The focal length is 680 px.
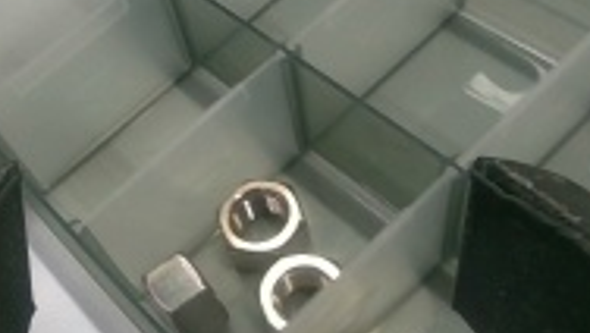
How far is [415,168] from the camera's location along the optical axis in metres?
0.15

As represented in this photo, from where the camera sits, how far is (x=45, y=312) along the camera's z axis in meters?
0.18

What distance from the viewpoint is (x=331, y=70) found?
0.589 ft

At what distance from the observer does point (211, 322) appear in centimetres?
16.2

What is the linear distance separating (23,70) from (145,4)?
0.126 feet

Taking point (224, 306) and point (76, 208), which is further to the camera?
point (76, 208)

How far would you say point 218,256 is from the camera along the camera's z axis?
0.588 ft

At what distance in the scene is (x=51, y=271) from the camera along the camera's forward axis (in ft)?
0.60

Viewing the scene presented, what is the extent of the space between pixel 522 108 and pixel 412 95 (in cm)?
5.7

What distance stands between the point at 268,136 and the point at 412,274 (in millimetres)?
49

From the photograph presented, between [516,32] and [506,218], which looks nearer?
[506,218]

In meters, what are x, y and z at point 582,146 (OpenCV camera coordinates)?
(0.072, -0.005, 0.186)

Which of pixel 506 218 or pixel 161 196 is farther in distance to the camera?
pixel 161 196

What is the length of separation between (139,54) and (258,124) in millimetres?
49

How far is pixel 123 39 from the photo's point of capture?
187 millimetres

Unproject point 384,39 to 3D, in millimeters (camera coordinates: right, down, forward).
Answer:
(23, -33, 190)

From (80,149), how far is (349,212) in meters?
0.08

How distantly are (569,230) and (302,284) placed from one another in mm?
94

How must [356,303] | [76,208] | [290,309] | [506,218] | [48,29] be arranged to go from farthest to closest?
[48,29], [76,208], [290,309], [356,303], [506,218]

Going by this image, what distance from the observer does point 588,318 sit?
0.08 metres

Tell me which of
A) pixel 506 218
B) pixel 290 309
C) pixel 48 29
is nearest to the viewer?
pixel 506 218

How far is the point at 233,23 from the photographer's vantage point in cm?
17.1

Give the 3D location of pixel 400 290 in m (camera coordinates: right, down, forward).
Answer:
(0.024, 0.029, 0.162)
